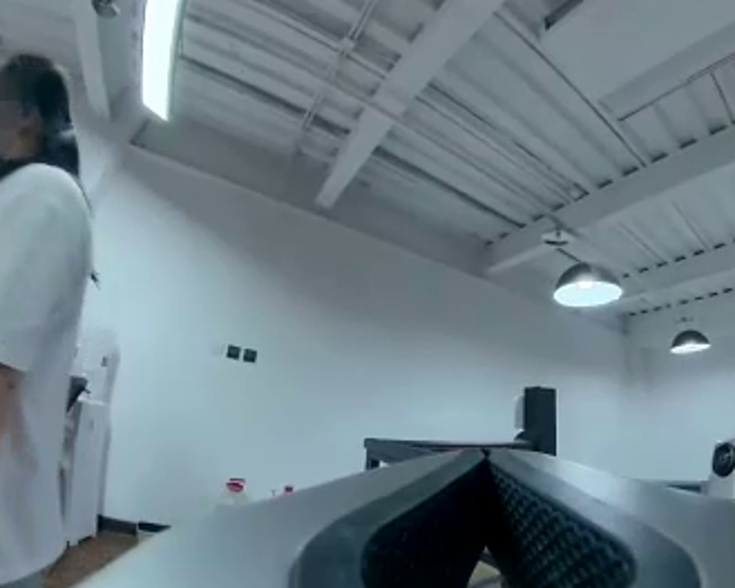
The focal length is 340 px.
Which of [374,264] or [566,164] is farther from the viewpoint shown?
[374,264]

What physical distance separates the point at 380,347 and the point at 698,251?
142.06 inches

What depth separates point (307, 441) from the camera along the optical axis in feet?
8.118

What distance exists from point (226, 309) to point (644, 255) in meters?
4.088

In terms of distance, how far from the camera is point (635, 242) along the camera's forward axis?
2.742 metres

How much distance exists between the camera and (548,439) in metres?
1.634

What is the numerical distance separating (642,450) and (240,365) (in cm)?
538.6

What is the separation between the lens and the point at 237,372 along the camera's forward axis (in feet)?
7.976

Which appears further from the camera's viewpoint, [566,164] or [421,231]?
[421,231]

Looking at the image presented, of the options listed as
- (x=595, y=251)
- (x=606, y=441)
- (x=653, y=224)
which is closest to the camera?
(x=653, y=224)

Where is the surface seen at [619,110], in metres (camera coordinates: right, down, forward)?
(1.338, -1.068, 1.390)

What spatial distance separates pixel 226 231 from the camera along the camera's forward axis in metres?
2.607

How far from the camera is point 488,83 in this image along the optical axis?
175.7cm

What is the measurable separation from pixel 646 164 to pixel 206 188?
130.83 inches

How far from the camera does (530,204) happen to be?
2.710m

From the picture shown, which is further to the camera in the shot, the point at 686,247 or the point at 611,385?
the point at 611,385

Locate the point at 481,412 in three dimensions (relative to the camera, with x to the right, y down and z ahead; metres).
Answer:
(1.052, 1.169, 3.050)

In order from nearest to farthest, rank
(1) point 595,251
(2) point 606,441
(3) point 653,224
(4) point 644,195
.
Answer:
(4) point 644,195
(3) point 653,224
(1) point 595,251
(2) point 606,441

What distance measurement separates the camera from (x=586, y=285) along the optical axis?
1846mm

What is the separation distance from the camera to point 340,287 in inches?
112.45

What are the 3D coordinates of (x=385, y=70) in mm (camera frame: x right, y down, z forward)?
(35, -1319, 1828)

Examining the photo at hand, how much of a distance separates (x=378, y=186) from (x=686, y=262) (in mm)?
3492

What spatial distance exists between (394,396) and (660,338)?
4294 millimetres
